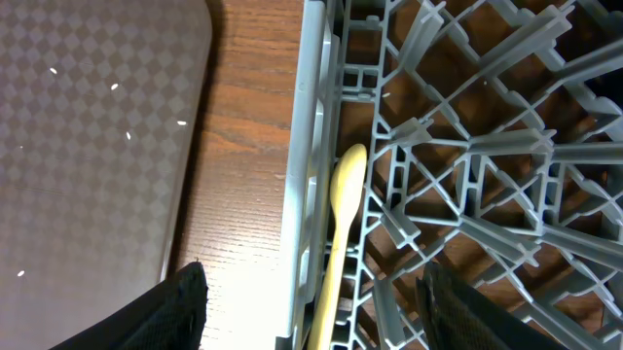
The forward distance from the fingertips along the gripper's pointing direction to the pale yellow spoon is 4.6 in.
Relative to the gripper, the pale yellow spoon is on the right.
